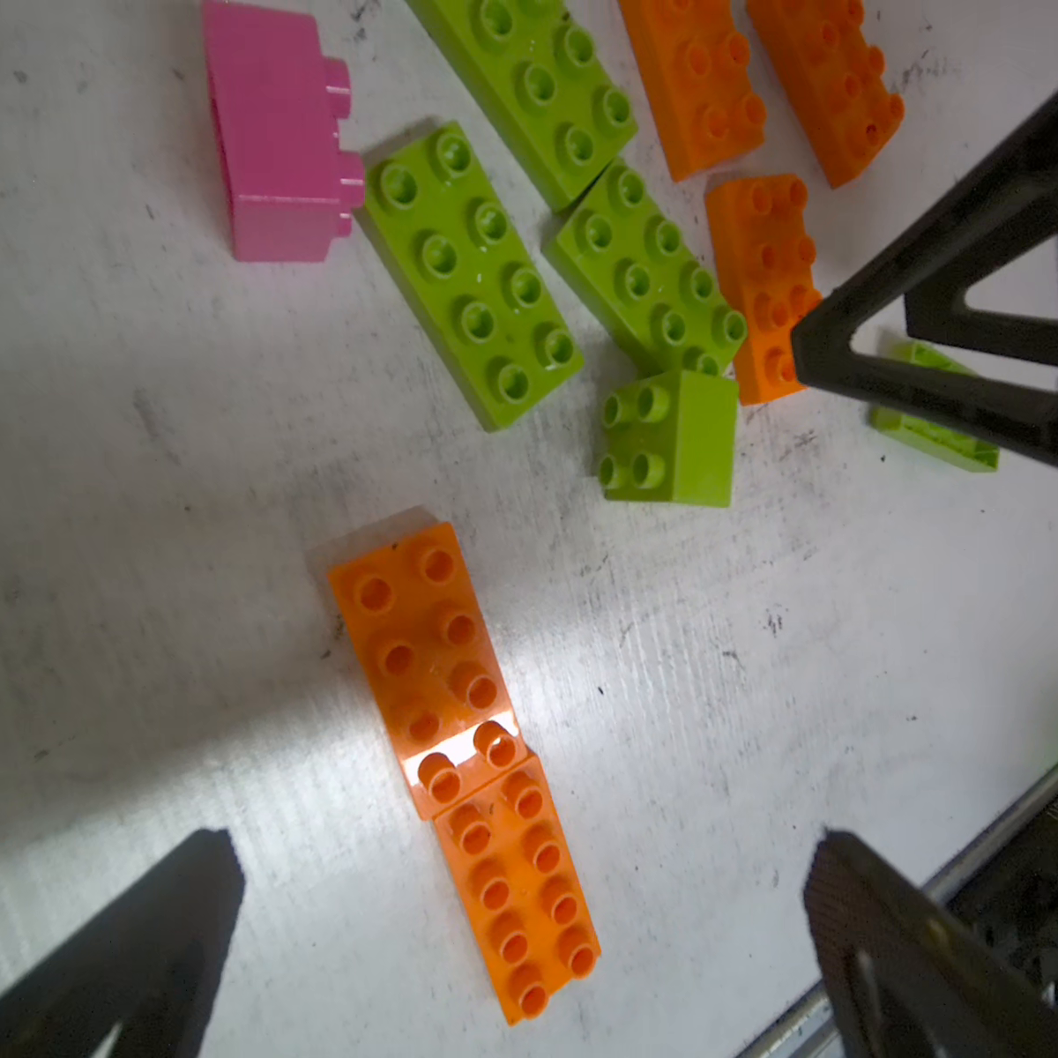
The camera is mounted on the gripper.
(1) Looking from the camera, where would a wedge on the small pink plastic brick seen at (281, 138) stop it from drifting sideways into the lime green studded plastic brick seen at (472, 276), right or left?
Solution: right
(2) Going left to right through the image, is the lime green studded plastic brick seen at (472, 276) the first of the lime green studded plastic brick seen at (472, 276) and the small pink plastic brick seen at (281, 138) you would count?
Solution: no
